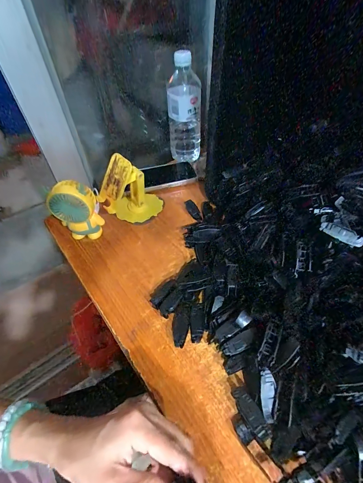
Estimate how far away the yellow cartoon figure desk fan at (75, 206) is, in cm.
40.4
